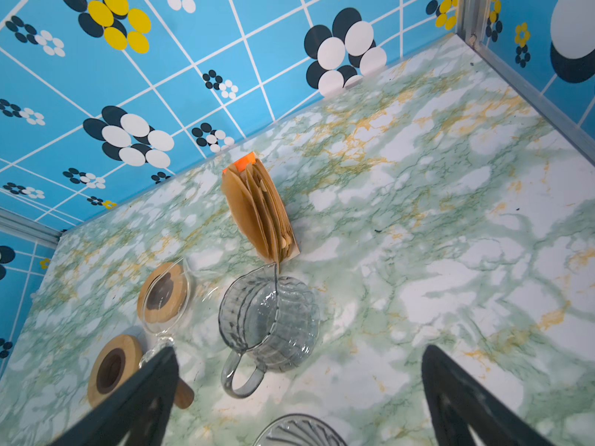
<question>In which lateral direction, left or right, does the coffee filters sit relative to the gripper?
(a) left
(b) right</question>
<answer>a</answer>
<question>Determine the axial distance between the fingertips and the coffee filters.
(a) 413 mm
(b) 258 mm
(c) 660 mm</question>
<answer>b</answer>
